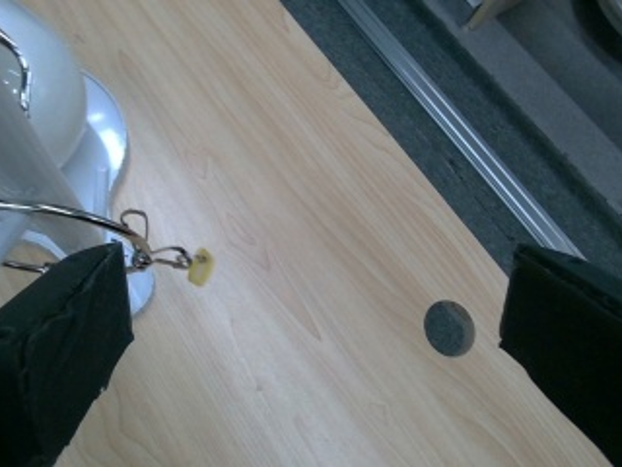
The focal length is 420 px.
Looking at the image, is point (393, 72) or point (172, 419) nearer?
point (172, 419)

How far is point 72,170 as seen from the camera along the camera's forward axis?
32.7 cm

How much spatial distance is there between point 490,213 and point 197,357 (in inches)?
41.82

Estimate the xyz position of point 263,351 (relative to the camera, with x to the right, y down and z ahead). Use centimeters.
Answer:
(-3.9, 9.4, 33.4)

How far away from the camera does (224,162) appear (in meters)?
0.38

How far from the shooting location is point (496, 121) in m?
1.31

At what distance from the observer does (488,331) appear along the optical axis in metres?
0.40

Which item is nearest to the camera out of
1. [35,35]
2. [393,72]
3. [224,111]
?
[35,35]

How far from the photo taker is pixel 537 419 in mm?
382

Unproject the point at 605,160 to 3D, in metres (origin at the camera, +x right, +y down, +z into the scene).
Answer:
(0.915, -0.228, 1.384)

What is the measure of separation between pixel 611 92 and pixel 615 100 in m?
0.03

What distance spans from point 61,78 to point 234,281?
19.3cm

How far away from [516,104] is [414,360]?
4.062 ft

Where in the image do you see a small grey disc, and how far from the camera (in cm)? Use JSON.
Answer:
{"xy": [449, 327], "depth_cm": 38.7}

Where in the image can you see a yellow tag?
(199, 265)

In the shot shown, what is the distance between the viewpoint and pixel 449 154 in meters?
1.23

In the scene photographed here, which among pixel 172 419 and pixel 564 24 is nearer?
pixel 172 419

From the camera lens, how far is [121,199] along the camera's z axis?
341 millimetres

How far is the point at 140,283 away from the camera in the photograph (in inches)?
12.27
